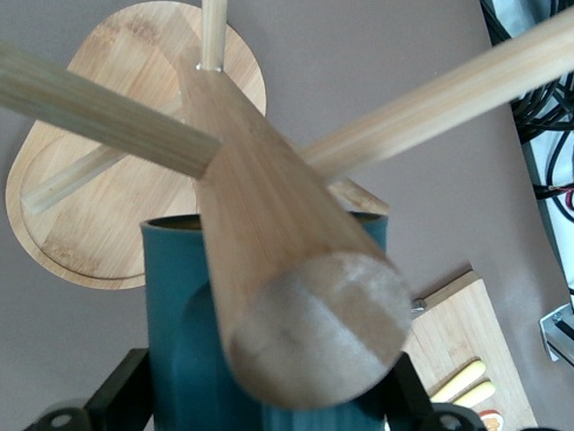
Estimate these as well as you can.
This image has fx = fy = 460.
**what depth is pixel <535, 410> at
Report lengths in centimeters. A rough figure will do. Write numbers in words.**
Fifty-eight centimetres.

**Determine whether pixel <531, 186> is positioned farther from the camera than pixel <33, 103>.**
Yes.

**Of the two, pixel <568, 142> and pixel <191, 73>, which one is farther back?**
Pixel <568, 142>.

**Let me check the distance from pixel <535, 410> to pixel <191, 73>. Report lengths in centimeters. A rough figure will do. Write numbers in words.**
Sixty-two centimetres.

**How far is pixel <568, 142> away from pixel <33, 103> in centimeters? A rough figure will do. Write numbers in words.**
Forty-eight centimetres.

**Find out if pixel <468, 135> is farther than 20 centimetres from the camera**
Yes.

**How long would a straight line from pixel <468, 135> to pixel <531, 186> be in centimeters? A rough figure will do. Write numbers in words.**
Ten centimetres.

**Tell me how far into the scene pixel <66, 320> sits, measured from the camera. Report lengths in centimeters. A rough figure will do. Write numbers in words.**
Thirty-seven centimetres.

